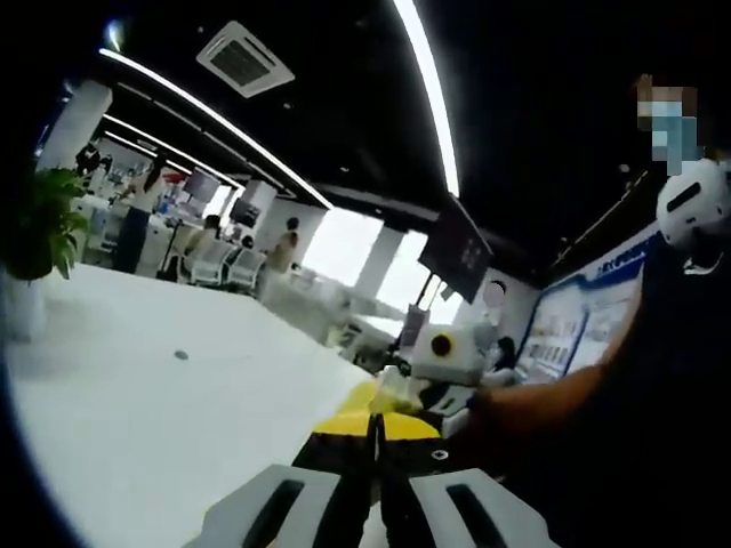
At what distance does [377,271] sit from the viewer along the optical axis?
5.081m

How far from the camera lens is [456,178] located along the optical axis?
7.251ft

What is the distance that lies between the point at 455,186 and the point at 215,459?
281.0 cm

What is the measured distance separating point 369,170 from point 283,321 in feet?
10.837

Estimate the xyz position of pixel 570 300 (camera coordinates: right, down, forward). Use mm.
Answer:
(2439, 43, 2351)

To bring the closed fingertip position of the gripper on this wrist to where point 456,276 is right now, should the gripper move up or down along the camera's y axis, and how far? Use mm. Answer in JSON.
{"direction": "up", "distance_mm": 151}

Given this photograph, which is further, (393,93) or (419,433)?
(393,93)

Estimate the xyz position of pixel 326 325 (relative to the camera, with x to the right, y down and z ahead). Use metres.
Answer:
(-0.262, 0.145, 1.205)

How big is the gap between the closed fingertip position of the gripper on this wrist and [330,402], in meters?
0.562

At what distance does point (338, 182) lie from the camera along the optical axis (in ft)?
14.373

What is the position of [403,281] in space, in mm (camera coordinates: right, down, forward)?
(528, -324, 4911)

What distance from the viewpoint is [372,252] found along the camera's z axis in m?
5.162

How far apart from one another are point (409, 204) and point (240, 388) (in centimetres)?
428.0

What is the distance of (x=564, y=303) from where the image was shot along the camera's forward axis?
251.1 cm

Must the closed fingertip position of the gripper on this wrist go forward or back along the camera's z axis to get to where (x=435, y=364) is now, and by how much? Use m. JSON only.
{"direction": "forward", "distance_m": 0.110}

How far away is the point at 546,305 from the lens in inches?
129.62

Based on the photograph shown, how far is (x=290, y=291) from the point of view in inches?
50.52

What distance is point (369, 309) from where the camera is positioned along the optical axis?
161.34 inches

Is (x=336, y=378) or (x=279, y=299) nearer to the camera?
(x=336, y=378)

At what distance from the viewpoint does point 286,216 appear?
5707 mm

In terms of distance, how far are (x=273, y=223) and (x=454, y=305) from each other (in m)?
4.871

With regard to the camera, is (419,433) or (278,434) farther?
(278,434)

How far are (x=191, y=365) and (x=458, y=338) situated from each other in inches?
22.11

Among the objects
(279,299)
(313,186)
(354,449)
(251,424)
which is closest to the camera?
(354,449)

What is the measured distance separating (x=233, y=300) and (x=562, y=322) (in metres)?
3.287

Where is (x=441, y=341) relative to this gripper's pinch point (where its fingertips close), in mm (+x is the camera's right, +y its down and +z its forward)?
(67, -5, 112)

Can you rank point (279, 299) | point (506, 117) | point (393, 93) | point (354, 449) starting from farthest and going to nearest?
point (393, 93) > point (506, 117) > point (279, 299) > point (354, 449)
